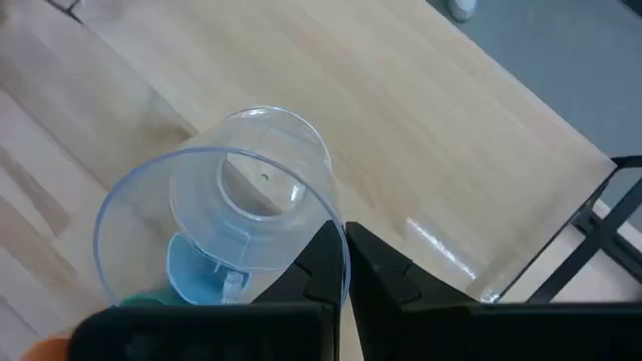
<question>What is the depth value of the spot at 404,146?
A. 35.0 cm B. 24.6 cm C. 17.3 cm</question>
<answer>B</answer>
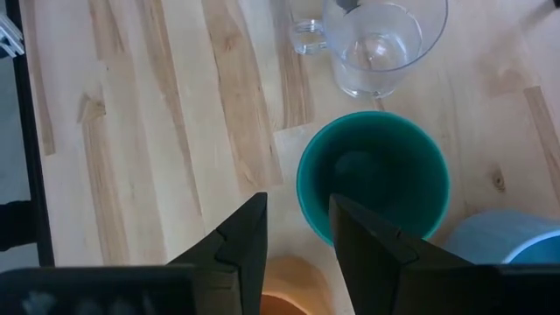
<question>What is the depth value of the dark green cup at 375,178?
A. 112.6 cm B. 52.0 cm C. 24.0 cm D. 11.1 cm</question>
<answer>C</answer>
